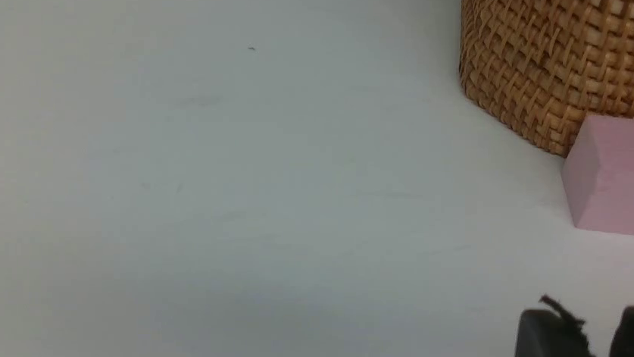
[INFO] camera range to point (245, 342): 25 centimeters.
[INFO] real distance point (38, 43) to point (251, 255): 19 centimeters.
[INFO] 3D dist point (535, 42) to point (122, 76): 21 centimeters.
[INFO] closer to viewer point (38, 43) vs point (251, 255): Point (251, 255).
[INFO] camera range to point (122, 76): 36 centimeters.
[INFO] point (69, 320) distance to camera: 25 centimeters.
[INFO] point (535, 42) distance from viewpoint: 31 centimeters.
